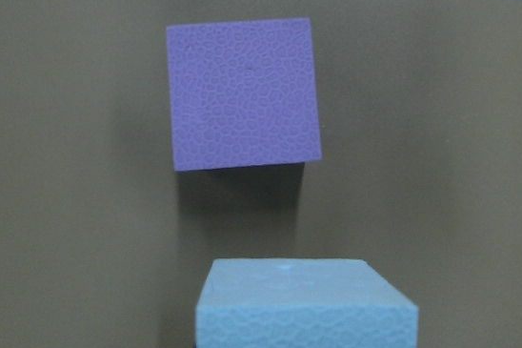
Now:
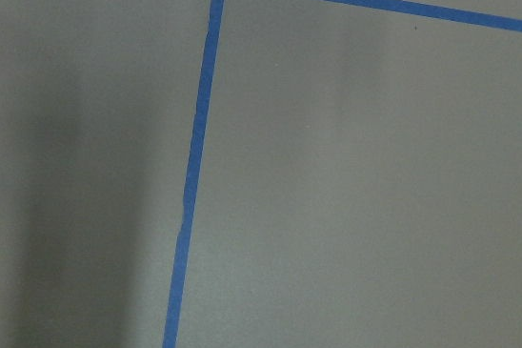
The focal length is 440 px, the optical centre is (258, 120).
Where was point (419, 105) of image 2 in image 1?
out of view
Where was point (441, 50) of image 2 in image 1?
out of view
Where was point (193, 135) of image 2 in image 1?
out of view
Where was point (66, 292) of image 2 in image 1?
out of view
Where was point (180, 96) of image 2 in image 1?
out of view
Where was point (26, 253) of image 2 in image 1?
out of view
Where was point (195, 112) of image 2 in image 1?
out of view
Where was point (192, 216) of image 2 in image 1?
out of view
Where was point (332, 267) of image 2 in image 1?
out of view
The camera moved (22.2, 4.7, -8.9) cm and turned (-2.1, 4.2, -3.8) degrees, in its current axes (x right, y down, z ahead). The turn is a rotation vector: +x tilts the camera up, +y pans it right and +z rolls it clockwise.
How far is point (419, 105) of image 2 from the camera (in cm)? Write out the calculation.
In image 1: out of view, so can't triangulate
Depth by eye ≈ 36.2 cm
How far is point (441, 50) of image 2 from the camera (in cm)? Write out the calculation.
In image 1: out of view, so can't triangulate
Depth by eye ≈ 36.4 cm
